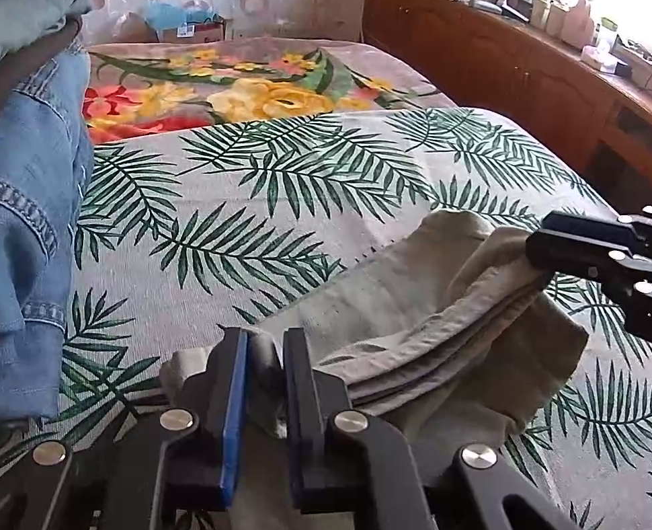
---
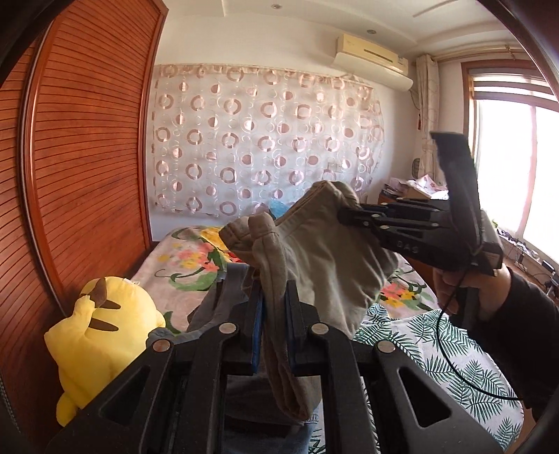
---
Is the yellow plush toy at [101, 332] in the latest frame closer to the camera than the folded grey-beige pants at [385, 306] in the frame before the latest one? No.
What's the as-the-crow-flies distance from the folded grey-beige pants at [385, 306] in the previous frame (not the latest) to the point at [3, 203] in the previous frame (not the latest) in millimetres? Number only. 196
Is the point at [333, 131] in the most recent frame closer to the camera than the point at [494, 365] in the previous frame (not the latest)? No.
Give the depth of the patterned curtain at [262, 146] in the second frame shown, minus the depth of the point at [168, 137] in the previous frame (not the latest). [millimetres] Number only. 1555
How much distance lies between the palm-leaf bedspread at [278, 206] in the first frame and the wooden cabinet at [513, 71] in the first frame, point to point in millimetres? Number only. 1526
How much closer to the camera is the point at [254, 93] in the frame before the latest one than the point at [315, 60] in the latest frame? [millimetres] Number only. 562
